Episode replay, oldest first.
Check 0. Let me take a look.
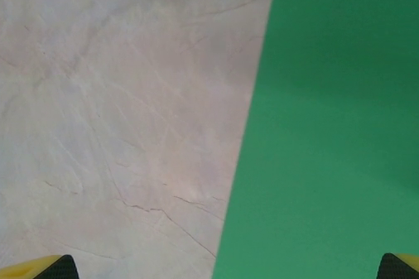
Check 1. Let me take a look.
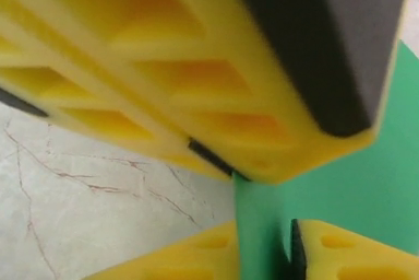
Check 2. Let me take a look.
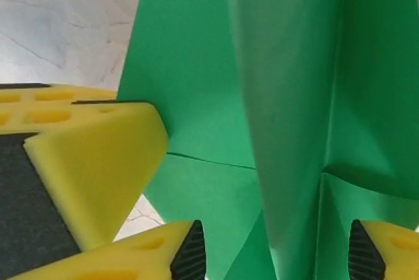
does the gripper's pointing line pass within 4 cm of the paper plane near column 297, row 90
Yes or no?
yes
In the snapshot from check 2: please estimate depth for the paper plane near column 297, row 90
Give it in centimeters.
11 cm
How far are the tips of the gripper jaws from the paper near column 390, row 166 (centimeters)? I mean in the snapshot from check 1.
7 cm
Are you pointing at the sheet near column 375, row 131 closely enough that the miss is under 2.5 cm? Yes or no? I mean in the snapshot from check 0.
no
